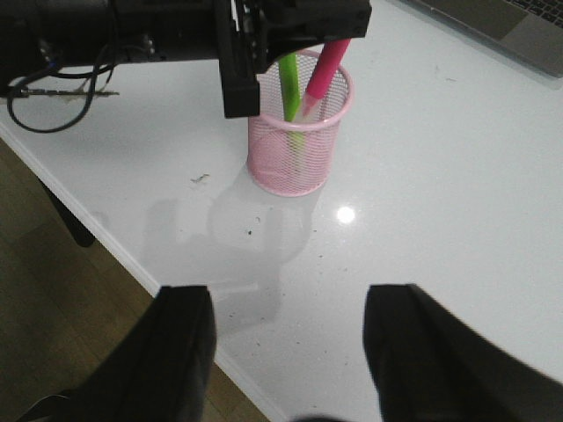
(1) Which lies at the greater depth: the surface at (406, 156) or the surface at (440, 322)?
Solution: surface at (406, 156)
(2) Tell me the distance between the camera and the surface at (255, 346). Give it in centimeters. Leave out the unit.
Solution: 32.5
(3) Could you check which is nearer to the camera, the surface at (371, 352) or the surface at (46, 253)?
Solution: surface at (371, 352)
